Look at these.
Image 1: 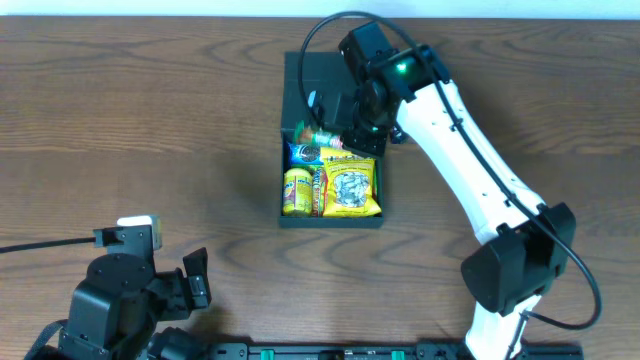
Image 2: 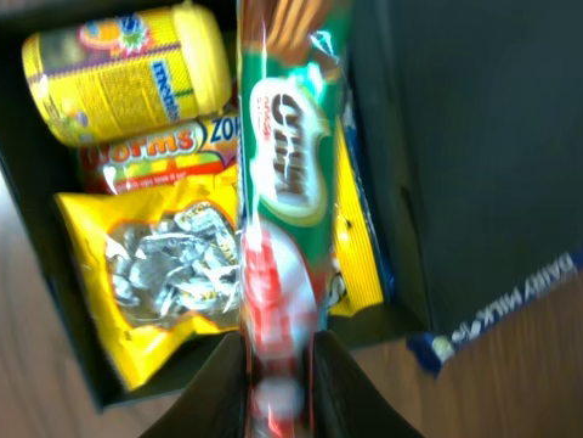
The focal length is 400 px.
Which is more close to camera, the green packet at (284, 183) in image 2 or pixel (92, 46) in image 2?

That's the green packet at (284, 183) in image 2.

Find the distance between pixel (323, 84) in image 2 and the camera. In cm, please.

7.7 centimeters or so.

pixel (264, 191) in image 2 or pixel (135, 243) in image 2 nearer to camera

That's pixel (264, 191) in image 2.

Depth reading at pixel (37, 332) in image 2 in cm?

Somewhere near 27.3 centimeters.

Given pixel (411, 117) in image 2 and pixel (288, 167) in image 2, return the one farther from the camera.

Pixel (411, 117) in image 2 lies farther out.

